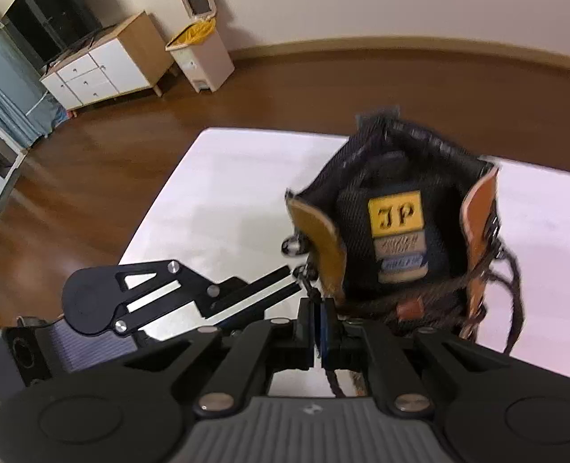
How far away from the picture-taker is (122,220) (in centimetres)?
158.9

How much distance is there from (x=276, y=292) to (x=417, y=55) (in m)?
1.80

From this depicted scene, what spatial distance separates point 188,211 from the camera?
0.46m

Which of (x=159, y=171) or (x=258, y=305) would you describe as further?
(x=159, y=171)

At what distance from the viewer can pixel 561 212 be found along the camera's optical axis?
277 mm

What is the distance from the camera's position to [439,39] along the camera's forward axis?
1.44 m

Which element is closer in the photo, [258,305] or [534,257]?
[258,305]

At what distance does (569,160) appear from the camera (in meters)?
0.94

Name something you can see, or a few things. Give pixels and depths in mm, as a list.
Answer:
- cabinet (98, 69): 1942 mm
- boot (397, 217): 164 mm
- bin (199, 38): 1637 mm

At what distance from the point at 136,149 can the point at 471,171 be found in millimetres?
2093

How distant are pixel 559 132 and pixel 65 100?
3559 millimetres

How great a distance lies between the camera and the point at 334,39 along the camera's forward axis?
1.72m

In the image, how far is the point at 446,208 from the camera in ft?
0.53

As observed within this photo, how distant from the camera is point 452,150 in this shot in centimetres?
16.8

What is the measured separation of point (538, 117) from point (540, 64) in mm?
498

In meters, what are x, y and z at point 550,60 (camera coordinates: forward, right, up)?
(1.172, 1.409, 0.945)

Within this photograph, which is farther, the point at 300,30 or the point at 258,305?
the point at 300,30

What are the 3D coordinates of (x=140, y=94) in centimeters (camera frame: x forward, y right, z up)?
(236.1, -120.1, 111.1)
